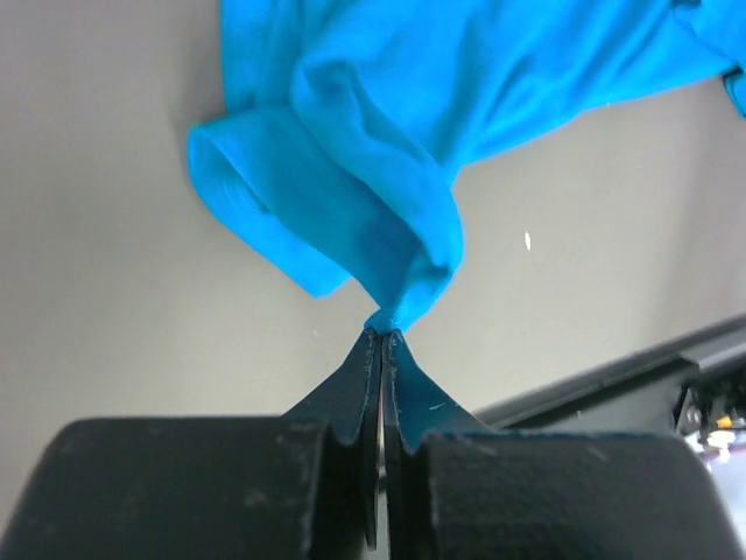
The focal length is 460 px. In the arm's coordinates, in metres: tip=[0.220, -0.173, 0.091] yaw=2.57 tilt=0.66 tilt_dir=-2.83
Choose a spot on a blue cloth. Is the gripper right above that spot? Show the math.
Blue cloth: pixel (361, 102)
Where the gripper would land: (313, 270)
Gap right in the picture ≈ 0.015 m
Gap up in the picture ≈ 0.073 m
Picture right, in the arm's axes = (cos(yaw), sin(yaw)) = (cos(2.57), sin(2.57)) = (-0.841, 0.541)
Picture up, in the arm's axes = (-sin(yaw), cos(yaw)) = (-0.541, -0.841)
Move = gap right * picture right + gap up * picture up = 0.015 * (-0.841, 0.541) + 0.073 * (-0.541, -0.841) = (-0.052, -0.053) m
Goal = tip + move = (0.220, -0.173) + (-0.052, -0.053) = (0.168, -0.226) m
Distance to move = sqrt((-0.052)^2 + (-0.053)^2) = 0.074 m
Lined up (within 0.02 m)? 0.074 >= 0.02, so no
